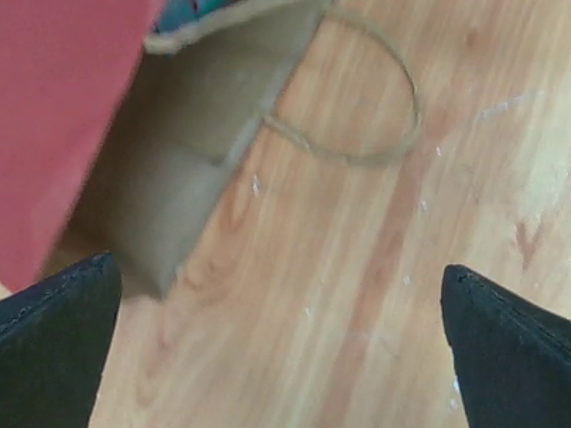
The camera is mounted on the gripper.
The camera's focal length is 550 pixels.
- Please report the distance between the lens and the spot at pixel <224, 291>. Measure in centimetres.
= 32.3
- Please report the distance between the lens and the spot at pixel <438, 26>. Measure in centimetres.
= 29.7
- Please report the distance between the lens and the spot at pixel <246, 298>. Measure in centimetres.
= 31.7
